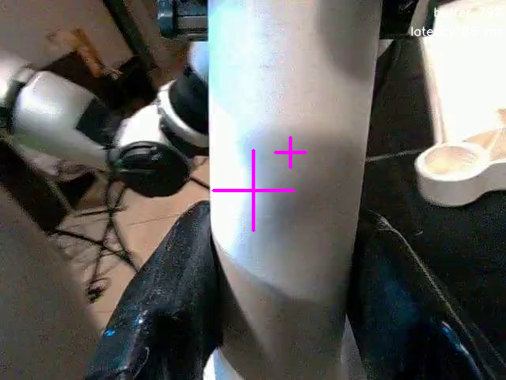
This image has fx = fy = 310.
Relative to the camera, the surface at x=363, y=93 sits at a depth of 7 cm.
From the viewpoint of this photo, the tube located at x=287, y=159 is 7 cm away.
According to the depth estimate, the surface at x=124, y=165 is 28 cm from the camera.
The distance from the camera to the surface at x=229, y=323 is 9 cm.
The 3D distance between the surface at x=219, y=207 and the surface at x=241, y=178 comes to 1 cm.
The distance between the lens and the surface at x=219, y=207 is 8 cm.
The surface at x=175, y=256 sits 7 cm from the camera.
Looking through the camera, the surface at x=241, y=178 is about 7 cm away.
